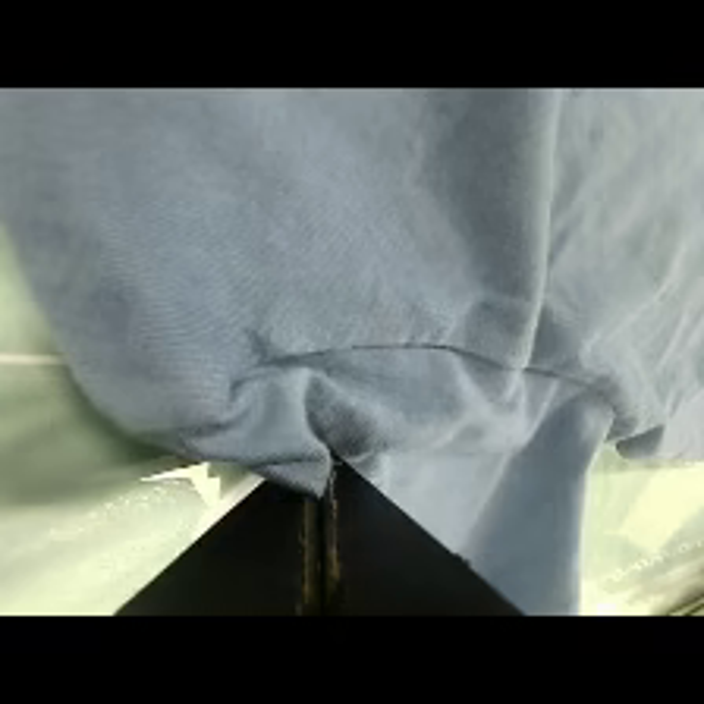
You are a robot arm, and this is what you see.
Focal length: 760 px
Estimate the distance between the camera and the surface at [23, 551]. (Unit: cm) Just the number.
=> 14.0
